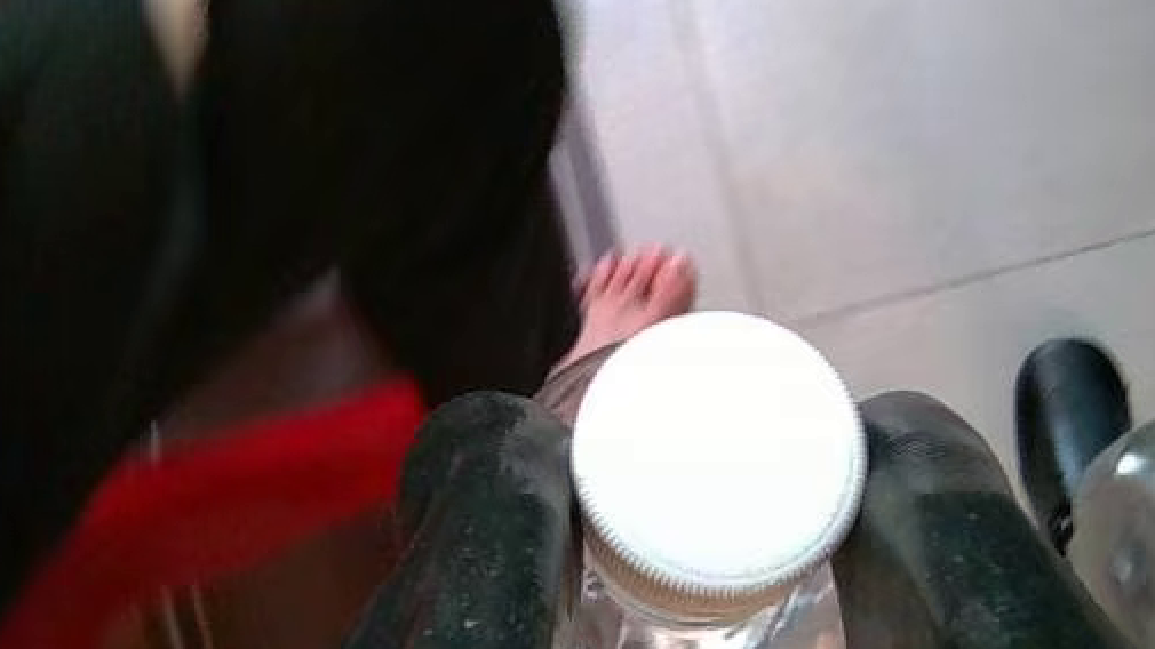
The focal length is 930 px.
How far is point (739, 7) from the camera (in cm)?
66.2
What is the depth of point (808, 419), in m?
0.088
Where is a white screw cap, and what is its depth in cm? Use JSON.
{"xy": [719, 451], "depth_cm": 8.6}
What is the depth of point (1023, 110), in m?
0.621
